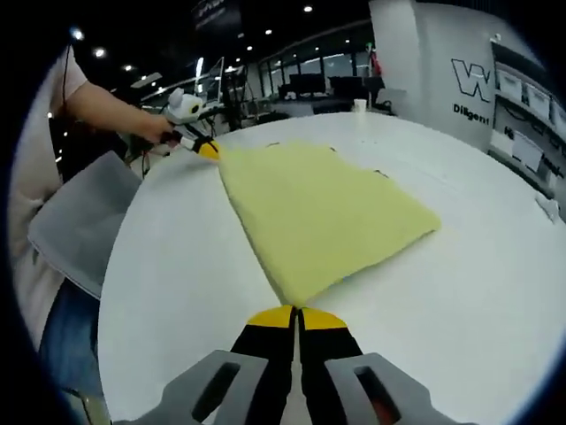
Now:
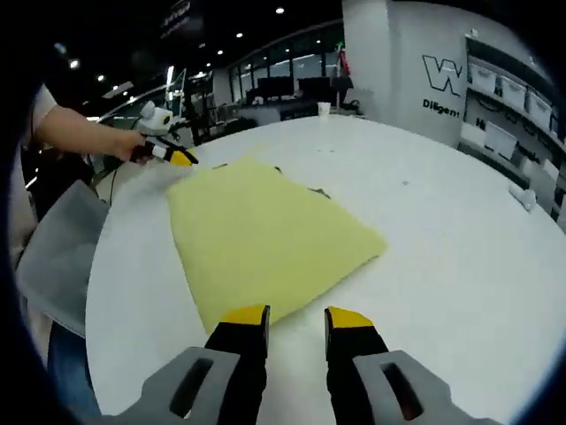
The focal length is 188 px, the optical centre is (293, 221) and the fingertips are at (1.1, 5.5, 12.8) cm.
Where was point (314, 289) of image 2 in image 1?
[371, 258]
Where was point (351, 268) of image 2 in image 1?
[410, 240]
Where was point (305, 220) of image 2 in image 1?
[367, 194]
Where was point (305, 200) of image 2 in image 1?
[363, 179]
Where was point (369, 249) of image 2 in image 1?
[426, 224]
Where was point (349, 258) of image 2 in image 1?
[408, 231]
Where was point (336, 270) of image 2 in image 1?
[396, 240]
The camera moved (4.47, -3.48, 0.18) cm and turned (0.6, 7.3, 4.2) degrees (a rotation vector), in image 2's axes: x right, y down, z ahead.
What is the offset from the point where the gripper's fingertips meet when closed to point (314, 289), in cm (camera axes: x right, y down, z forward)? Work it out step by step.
In image 1: (371, 258)
Lens distortion: too large to triangulate
Depth by eye ≈ 15.8 cm
Right of the camera ≈ 1.9 cm
Down from the camera ≈ 6.0 cm
From the fingertips = (right, down, depth) - fingertips = (1.9, 6.0, 15.8) - (1.1, 5.5, 12.8) = (0.8, 0.5, 3.0) cm
Would closing now pinch that exact spot? no
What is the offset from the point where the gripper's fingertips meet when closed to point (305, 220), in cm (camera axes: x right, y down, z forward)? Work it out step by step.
In image 1: (367, 194)
Lens distortion: too large to triangulate
Depth by eye ≈ 23.2 cm
Right of the camera = (x - centre x) · depth / focal length = (305 - 293) · 23.2 / 188 = 1.5 cm
Down from the camera = (y - centre y) · depth / focal length = (220 - 221) · 23.2 / 188 = -0.1 cm
From the fingertips = (right, down, depth) - fingertips = (1.5, -0.1, 23.2) - (1.1, 5.5, 12.8) = (0.4, -5.6, 10.4) cm
Would closing now pinch that exact spot? no
